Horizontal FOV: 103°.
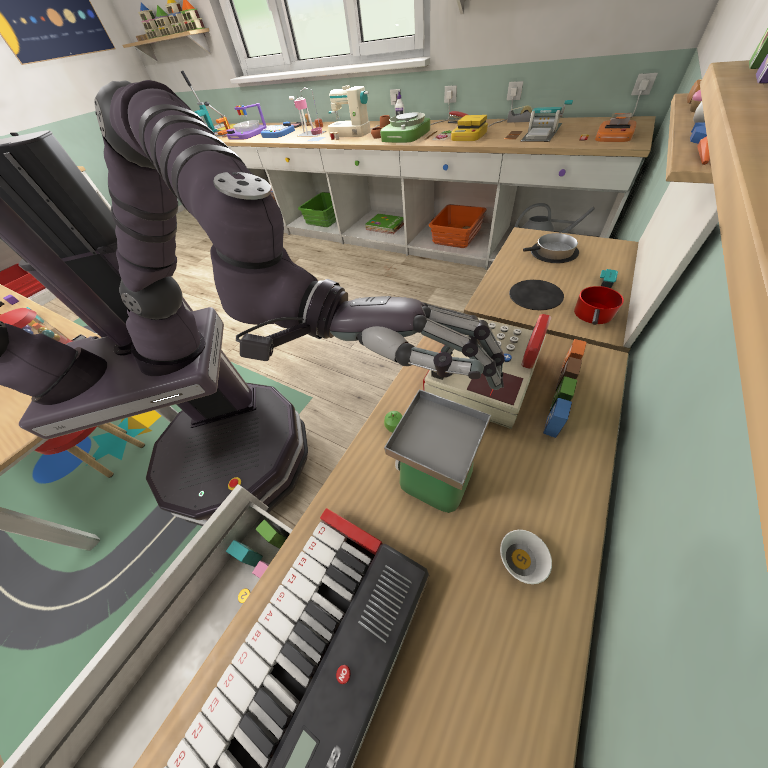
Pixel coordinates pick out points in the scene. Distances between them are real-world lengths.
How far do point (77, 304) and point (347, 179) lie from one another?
7.748 ft

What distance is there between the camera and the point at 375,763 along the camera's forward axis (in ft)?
1.243

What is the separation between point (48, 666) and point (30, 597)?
0.995 feet

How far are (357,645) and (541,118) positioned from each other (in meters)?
2.389

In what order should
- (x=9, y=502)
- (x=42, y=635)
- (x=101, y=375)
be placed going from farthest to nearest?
(x=9, y=502) → (x=42, y=635) → (x=101, y=375)

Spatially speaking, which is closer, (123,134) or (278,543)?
(123,134)

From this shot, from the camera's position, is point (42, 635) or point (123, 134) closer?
point (123, 134)

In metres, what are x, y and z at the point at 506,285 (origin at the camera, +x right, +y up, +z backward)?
(0.382, 0.307, -0.952)

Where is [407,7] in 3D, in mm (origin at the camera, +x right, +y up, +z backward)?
(151, 2418, -1963)

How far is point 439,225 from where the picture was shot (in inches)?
94.67

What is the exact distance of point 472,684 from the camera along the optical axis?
1.353ft

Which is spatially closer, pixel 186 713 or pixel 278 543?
pixel 186 713

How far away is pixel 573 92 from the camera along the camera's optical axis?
1.780 metres

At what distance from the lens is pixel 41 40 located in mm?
2510

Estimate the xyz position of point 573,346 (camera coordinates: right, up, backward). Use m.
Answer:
(0.418, 0.083, -0.674)

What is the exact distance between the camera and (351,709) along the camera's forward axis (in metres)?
0.376

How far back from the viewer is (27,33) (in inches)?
96.18

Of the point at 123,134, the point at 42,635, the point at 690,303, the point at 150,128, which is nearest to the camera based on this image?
the point at 150,128

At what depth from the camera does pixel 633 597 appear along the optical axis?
1.280 feet

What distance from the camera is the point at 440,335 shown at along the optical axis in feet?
0.976

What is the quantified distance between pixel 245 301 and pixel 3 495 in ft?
7.171

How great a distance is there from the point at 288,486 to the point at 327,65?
307.2cm

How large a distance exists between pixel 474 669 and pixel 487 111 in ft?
9.136
